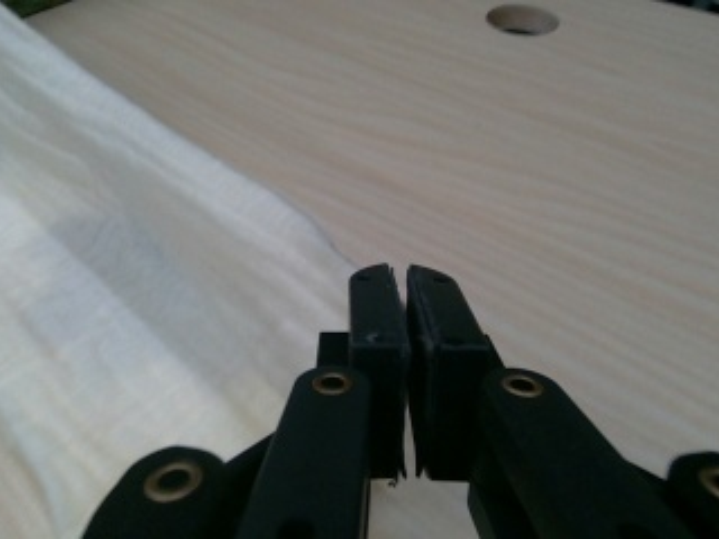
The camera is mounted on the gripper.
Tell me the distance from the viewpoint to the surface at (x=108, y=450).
152 millimeters.
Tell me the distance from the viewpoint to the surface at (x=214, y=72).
297 millimeters.
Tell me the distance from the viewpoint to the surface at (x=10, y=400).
165 millimeters.
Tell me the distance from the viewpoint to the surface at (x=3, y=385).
169 millimeters.
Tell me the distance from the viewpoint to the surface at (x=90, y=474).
150 millimeters.
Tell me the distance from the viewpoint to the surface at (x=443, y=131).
257 millimeters.
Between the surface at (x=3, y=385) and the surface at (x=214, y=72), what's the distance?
210 millimeters.
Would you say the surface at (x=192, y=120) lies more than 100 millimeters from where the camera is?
Yes.
